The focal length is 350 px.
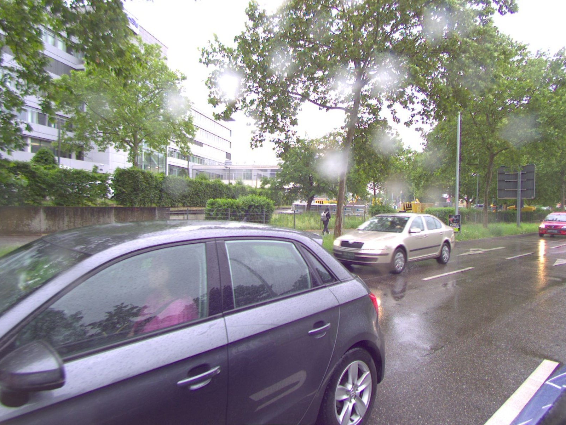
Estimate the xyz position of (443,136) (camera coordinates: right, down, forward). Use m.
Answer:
(10.93, -4.94, 24.11)

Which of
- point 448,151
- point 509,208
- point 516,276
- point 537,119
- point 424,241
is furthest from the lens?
point 509,208

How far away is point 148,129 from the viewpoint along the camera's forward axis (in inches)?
1027

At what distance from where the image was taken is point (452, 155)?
24755mm

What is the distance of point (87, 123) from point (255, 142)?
63.9 ft

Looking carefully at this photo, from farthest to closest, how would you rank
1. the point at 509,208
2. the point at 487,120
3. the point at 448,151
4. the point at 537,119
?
1. the point at 509,208
2. the point at 448,151
3. the point at 487,120
4. the point at 537,119

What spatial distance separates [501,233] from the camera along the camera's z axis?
20769 mm

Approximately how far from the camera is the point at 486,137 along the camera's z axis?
947 inches

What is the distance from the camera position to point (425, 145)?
2521 cm

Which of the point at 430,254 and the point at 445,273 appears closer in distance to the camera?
the point at 445,273

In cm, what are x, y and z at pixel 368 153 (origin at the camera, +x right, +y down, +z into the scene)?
(376, -253, 1562)

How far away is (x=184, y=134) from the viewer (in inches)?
1218

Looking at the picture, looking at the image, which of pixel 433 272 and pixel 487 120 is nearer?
pixel 433 272

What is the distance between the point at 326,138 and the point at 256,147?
2198 centimetres

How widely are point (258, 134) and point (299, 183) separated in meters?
19.5

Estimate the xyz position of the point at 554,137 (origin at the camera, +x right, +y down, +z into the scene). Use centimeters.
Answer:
(1585, -421, 2085)

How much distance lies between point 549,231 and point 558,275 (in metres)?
17.9

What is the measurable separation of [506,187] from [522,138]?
9412 mm

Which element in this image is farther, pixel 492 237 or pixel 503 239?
pixel 503 239

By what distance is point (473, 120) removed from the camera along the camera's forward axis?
25.6 metres

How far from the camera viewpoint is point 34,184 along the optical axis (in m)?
14.5

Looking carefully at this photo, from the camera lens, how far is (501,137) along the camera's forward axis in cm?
2115

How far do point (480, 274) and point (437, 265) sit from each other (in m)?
1.35
